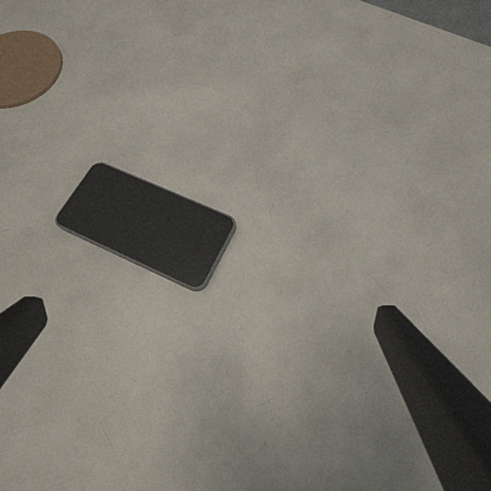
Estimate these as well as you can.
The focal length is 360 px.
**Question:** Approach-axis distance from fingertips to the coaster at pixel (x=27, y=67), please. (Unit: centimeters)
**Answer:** 31.2

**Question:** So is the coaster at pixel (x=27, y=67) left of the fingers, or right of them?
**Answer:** left

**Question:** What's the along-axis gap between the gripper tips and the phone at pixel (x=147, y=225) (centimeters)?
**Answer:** 17.7

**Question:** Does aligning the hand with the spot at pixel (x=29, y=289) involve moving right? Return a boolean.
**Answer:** False

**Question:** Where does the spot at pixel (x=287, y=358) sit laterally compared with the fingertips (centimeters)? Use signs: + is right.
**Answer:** 4.1

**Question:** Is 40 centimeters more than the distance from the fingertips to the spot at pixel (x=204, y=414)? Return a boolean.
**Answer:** True

